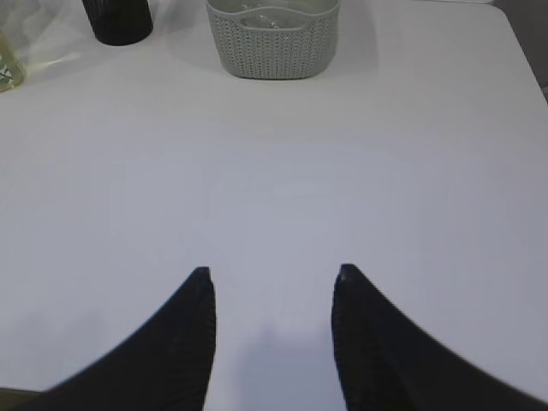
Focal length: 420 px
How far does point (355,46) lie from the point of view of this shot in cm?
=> 55.5
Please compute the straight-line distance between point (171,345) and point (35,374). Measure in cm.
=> 29.7
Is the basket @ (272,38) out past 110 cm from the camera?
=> no
